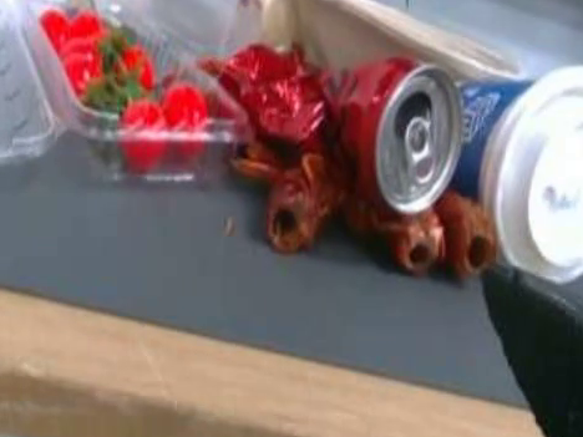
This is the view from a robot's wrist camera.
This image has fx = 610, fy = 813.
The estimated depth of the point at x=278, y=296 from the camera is 257 millimetres.
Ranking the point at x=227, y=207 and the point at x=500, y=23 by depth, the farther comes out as the point at x=500, y=23.
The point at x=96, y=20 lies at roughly 409 millimetres from the camera.
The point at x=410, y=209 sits 294 millimetres from the camera.
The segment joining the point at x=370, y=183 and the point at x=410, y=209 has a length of 22 millimetres.
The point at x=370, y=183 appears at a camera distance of 288 millimetres.
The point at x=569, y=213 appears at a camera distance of 338 millimetres.
